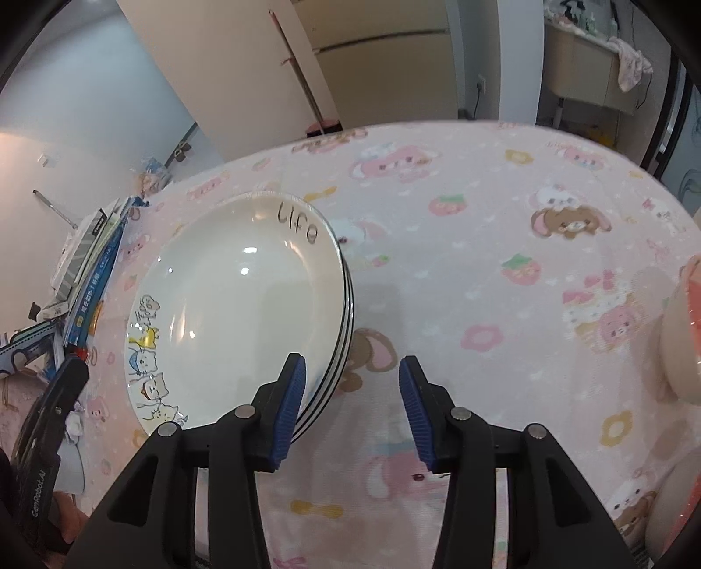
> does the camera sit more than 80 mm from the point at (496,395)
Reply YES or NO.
YES
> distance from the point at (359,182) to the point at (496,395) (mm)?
215 mm
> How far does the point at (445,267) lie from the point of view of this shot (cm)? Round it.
18 cm
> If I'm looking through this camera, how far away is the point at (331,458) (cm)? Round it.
14 cm
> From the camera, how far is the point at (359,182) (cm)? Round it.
25 cm
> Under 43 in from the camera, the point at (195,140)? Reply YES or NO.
NO
